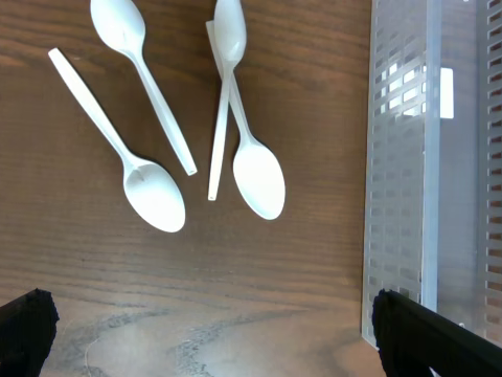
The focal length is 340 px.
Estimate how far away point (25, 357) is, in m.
0.084
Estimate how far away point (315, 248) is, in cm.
27.8
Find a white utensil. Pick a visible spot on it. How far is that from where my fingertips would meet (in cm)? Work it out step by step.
Where the fingertips would meet: pixel (207, 309), depth ≈ 9.5 cm
White utensil: pixel (151, 189), depth ≈ 25.6 cm
Forward = object depth - fingertip depth = 25.6 - 9.5 = 16.1 cm
Right of the fingertips ≈ -4.4 cm
Down from the fingertips ≈ -3.4 cm
Straight-line distance = √(forward² + right² + down²) = √(16.1² + (-4.4)² + (-3.4)²) = 17.0 cm
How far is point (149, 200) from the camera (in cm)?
25.6
